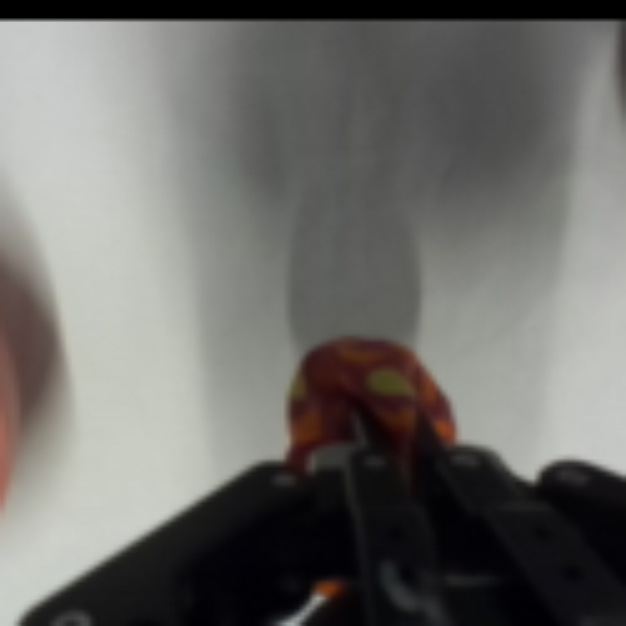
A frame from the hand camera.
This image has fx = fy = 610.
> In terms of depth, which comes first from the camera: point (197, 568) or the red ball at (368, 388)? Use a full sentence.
For point (197, 568) versus the red ball at (368, 388), closer to the camera is point (197, 568).
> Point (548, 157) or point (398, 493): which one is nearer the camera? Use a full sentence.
Of point (548, 157) and point (398, 493), nearest the camera position is point (398, 493).
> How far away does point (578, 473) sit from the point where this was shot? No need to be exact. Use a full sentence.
From the lens, point (578, 473) is about 114mm away.
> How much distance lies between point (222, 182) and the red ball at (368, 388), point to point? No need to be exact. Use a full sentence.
As the crow flies, point (222, 182) to the red ball at (368, 388) is 106mm.
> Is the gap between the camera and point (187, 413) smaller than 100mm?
no
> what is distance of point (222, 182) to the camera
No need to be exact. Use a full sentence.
By my estimate, point (222, 182) is 219mm from the camera.
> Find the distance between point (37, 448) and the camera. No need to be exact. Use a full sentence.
Along the camera's viewing axis, point (37, 448) is 250mm out.
